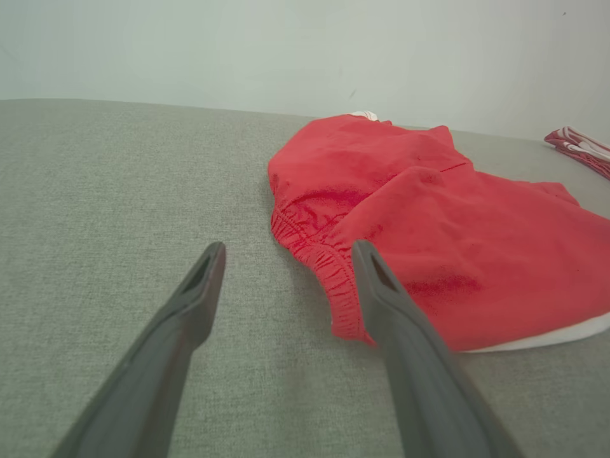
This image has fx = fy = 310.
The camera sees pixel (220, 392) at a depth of 13.8 cm.
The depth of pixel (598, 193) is 39.1 cm.
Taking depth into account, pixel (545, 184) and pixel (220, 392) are 37.2 cm apart.
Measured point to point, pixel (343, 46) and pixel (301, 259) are 51.6 cm apart.
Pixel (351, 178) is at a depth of 22.4 cm.
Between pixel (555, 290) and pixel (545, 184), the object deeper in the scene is pixel (545, 184).
